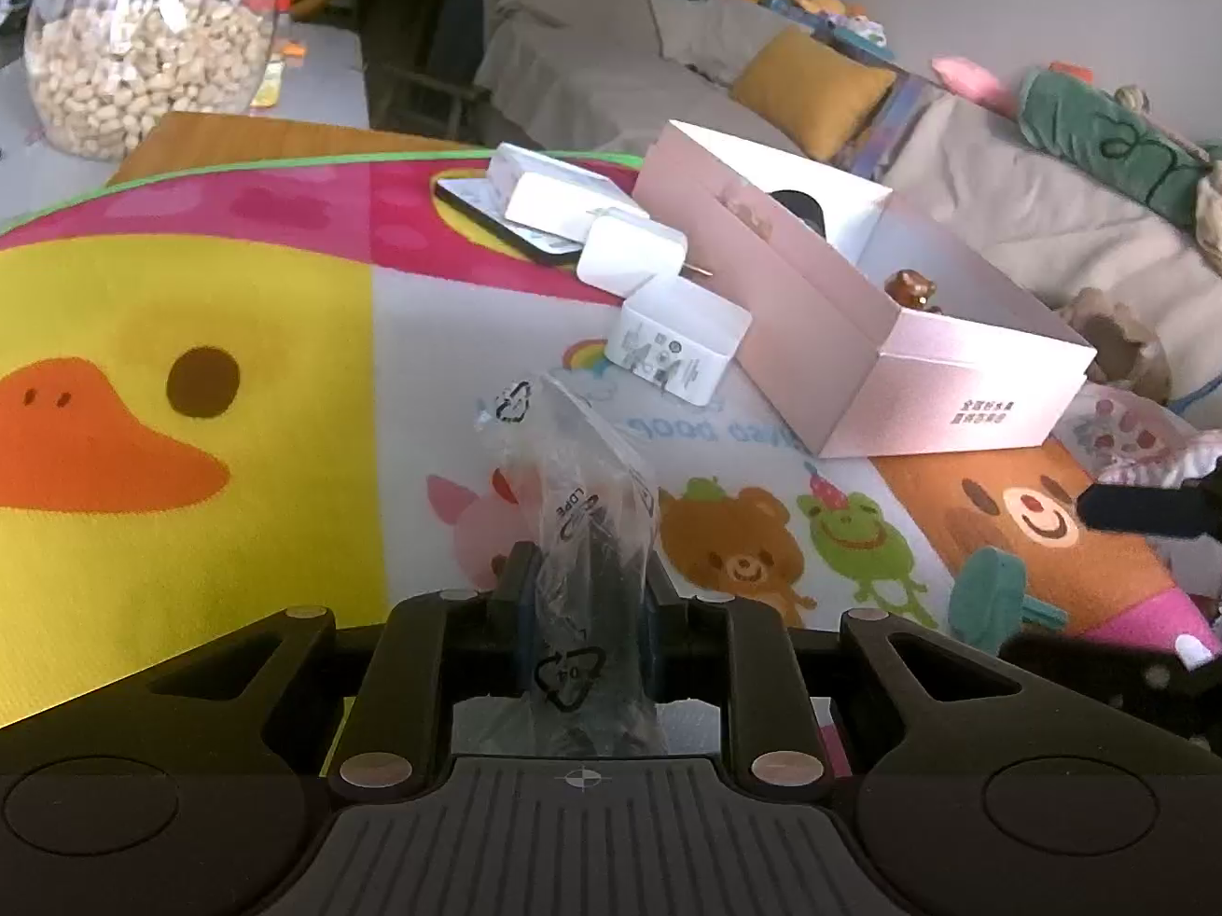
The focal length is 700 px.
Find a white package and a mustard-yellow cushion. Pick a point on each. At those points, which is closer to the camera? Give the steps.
White package: at (627, 247), depth ≈ 30.6 cm
Mustard-yellow cushion: at (803, 88), depth ≈ 138.5 cm
Compare the depths: 30.6 < 138.5
Answer: white package
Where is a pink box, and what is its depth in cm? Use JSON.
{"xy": [860, 374], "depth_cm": 23.8}
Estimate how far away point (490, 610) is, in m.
0.104
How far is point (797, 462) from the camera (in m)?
0.254
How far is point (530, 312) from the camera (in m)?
0.276
